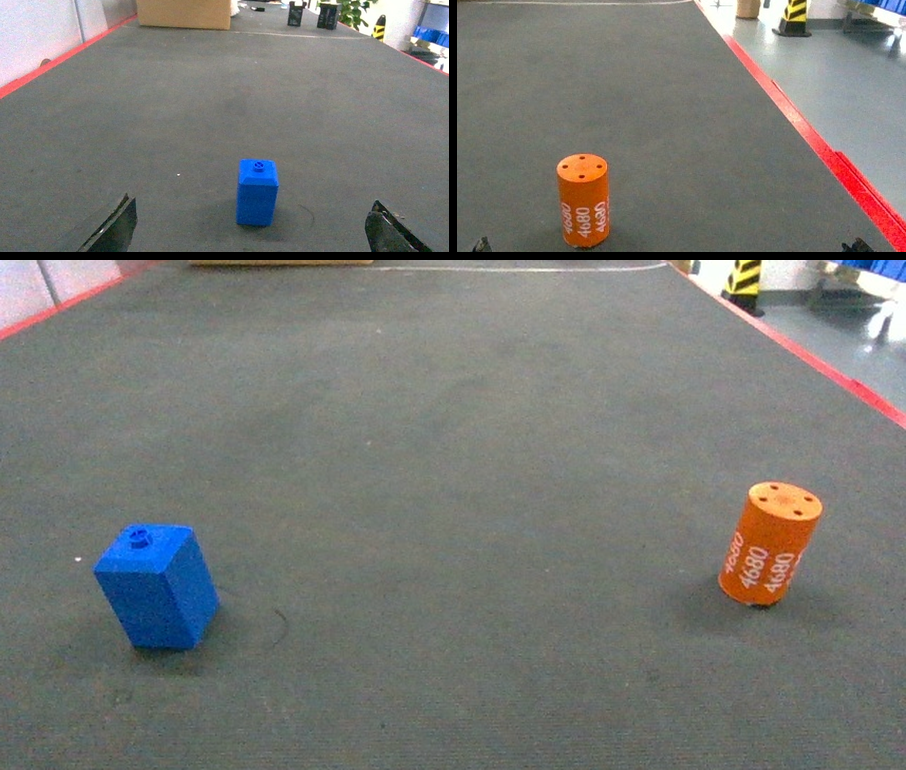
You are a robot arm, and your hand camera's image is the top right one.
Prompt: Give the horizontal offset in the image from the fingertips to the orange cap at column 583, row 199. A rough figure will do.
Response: left: 5 cm

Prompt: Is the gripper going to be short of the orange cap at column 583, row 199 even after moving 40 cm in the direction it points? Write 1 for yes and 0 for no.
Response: 0

